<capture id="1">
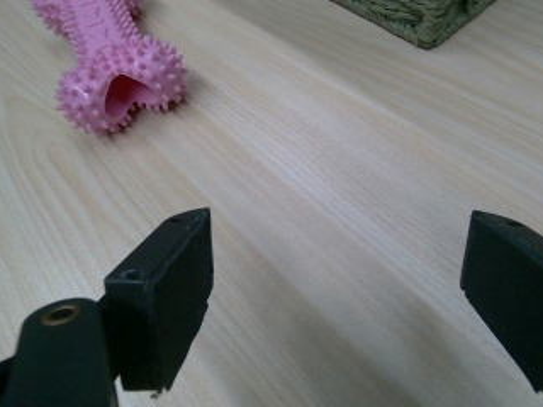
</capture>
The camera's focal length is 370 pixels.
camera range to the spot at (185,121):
7.2 inches.
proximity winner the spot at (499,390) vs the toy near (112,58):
The spot at (499,390).
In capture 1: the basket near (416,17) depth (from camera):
6.7 inches.
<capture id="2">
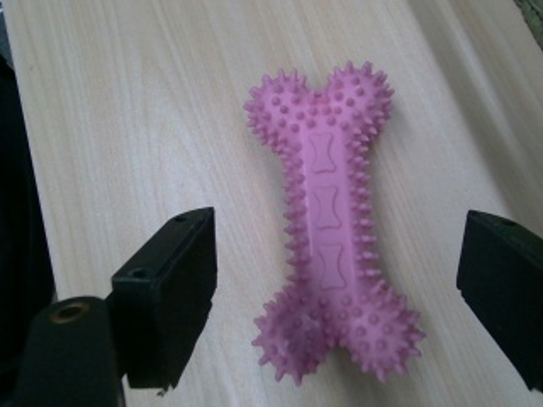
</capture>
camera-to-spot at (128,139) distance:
7.2 inches.
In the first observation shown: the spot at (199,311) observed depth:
3.4 inches.
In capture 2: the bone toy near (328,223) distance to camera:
5.1 inches.
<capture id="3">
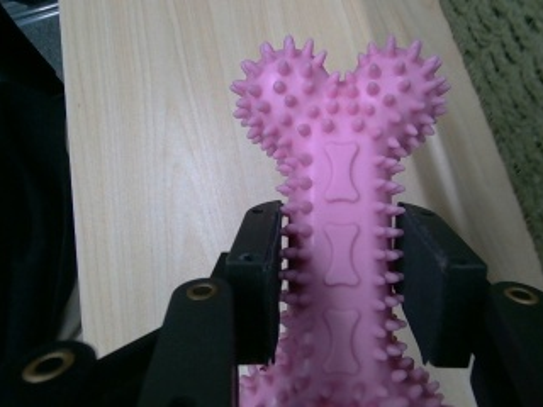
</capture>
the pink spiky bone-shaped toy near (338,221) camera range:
2.9 inches.
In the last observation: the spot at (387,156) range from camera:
3.0 inches.
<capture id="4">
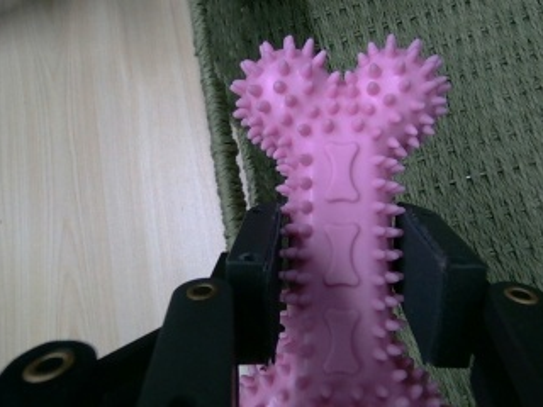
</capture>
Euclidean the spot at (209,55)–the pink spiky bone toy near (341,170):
4.6 inches.
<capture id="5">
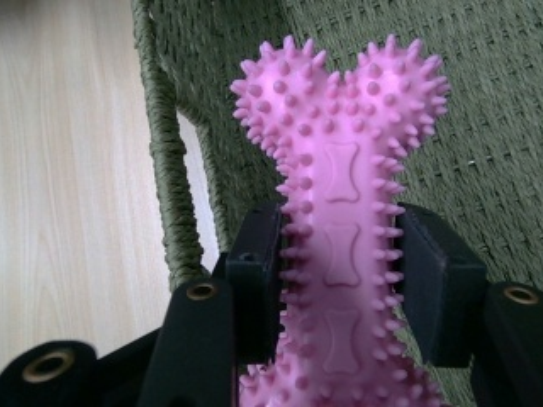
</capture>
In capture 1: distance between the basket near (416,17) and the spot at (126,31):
5.5 inches.
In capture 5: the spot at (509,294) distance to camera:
2.4 inches.
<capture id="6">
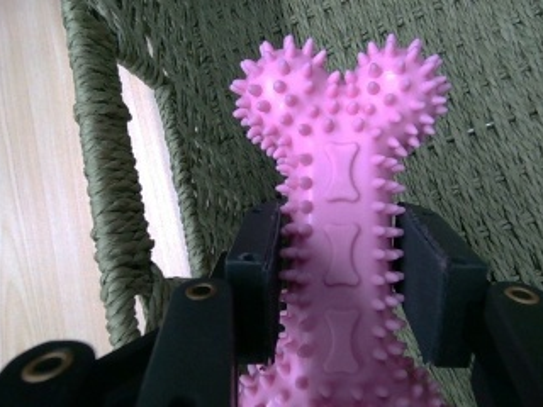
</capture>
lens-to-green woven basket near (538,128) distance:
6.8 inches.
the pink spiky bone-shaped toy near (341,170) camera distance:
3.0 inches.
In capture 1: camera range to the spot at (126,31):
7.3 inches.
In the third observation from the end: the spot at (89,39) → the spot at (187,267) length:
9.3 inches.
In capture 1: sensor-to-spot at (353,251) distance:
5.3 inches.
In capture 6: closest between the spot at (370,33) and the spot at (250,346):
The spot at (250,346).
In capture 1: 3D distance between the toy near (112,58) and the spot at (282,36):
3.4 inches.
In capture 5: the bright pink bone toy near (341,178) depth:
3.0 inches.
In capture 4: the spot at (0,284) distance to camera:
12.3 inches.
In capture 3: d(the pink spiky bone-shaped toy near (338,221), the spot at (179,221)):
6.1 inches.
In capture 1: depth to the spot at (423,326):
4.7 inches.
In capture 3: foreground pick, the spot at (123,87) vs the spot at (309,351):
The spot at (309,351).
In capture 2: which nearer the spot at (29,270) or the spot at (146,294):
The spot at (146,294).
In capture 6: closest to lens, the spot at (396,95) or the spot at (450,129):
The spot at (396,95).
